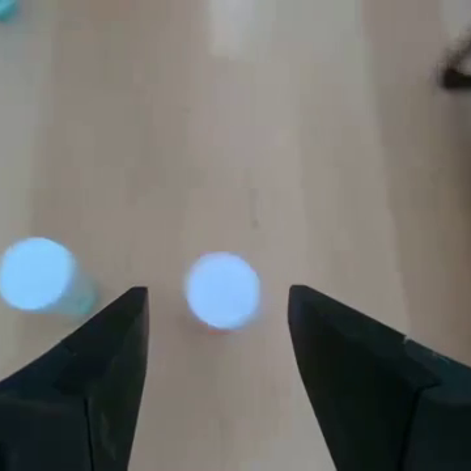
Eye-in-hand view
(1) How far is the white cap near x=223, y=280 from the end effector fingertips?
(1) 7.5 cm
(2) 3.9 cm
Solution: (2) 3.9 cm
